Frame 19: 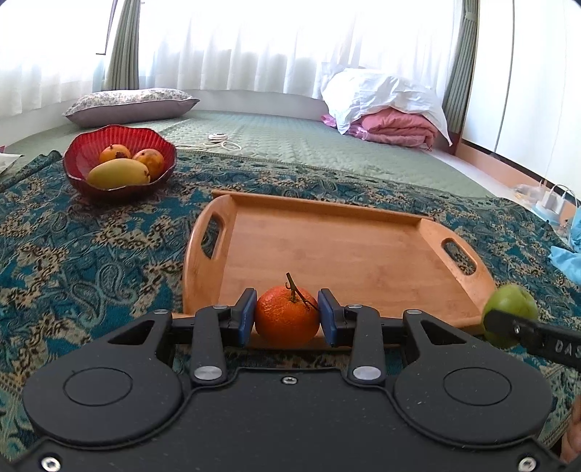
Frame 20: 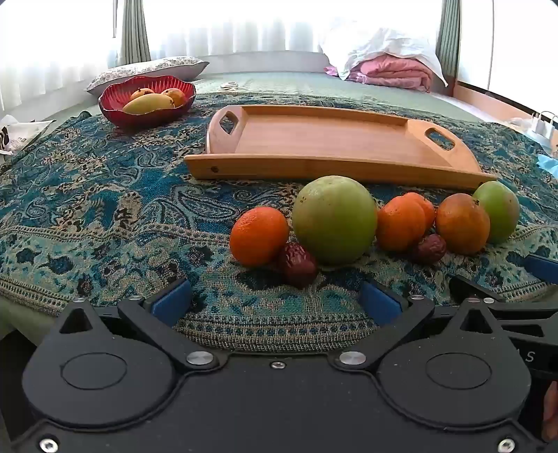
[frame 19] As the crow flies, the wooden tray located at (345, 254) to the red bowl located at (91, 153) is 47 centimeters.
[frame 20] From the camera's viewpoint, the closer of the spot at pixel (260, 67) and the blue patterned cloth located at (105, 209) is the blue patterned cloth located at (105, 209).
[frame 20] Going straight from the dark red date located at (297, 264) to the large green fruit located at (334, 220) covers 3 centimeters.
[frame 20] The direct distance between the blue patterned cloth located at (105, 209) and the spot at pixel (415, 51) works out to 165 centimeters.
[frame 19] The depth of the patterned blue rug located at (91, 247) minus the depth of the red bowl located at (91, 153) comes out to -12 centimeters.
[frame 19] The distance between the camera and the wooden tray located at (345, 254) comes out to 33 centimeters.
